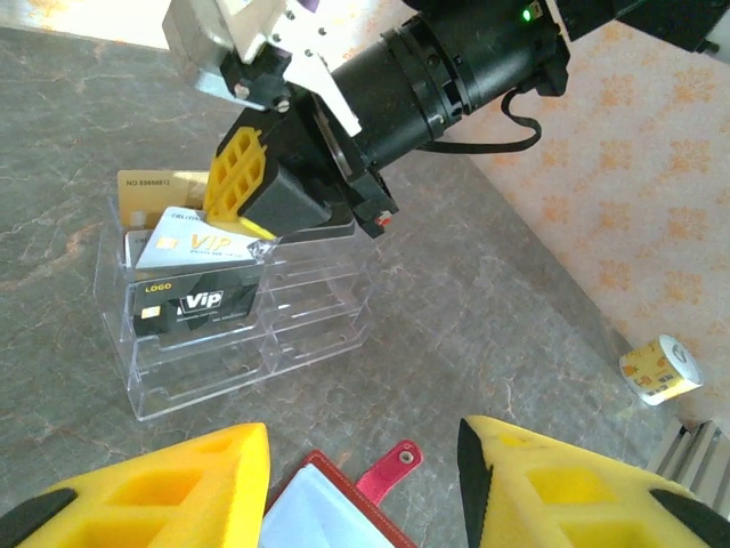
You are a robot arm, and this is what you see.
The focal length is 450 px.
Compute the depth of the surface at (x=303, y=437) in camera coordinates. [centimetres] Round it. 33 centimetres
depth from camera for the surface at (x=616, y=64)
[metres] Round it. 0.66 metres
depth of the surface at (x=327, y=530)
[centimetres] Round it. 29 centimetres
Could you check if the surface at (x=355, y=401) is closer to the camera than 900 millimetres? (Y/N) Y
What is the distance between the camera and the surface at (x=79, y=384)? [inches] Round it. 11 inches
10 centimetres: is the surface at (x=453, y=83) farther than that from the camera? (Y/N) Y
